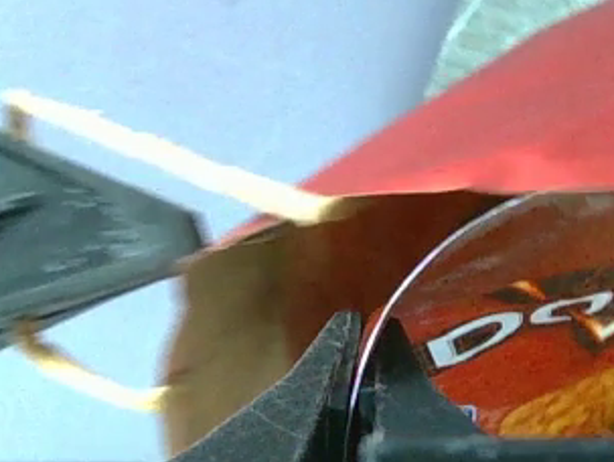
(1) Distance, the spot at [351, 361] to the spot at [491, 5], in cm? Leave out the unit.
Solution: 46
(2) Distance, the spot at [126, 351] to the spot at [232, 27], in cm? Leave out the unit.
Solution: 25
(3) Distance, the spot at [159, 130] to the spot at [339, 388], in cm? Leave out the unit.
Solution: 45
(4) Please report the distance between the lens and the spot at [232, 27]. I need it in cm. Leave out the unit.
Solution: 53
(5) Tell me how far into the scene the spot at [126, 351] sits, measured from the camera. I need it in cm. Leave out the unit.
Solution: 61
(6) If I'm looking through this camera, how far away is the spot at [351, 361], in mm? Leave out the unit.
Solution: 116
